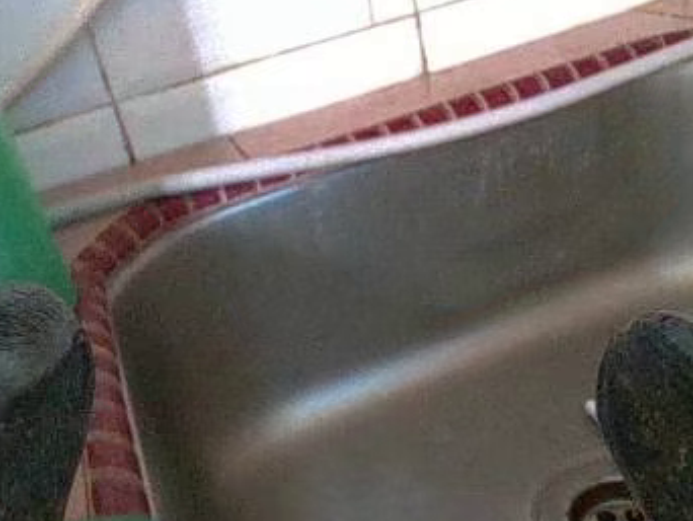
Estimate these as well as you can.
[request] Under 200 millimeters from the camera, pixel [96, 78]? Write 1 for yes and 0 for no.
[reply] 0
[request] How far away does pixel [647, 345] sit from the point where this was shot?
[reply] 9.3 centimeters
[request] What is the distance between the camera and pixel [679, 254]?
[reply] 51.3 centimeters
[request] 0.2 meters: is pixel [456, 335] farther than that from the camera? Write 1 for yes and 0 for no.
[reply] 1
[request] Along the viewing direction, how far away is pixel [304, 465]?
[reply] 43.9 centimeters
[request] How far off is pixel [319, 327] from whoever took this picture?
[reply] 45.3 centimeters
